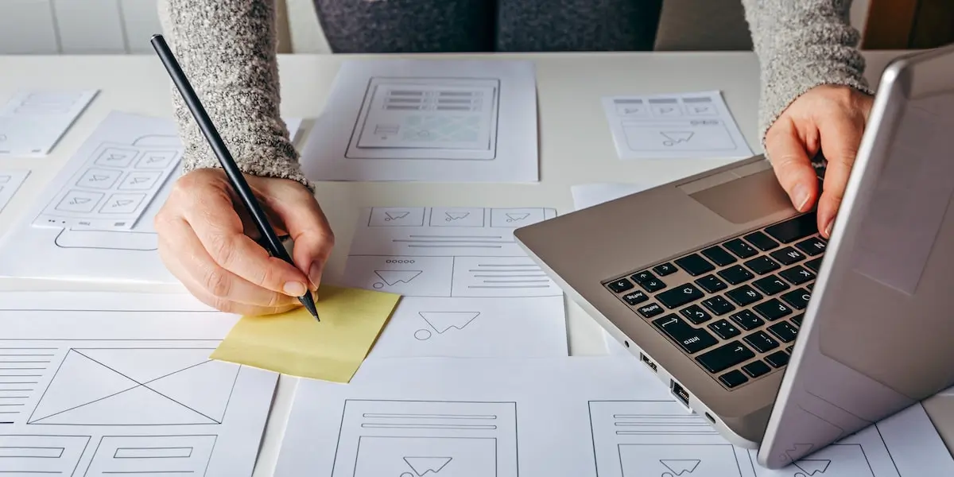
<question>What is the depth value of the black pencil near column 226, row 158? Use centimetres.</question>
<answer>65 cm</answer>
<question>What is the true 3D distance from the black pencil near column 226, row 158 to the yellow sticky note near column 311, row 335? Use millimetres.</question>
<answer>102 mm</answer>
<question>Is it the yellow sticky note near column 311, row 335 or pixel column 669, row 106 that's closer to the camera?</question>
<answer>the yellow sticky note near column 311, row 335</answer>
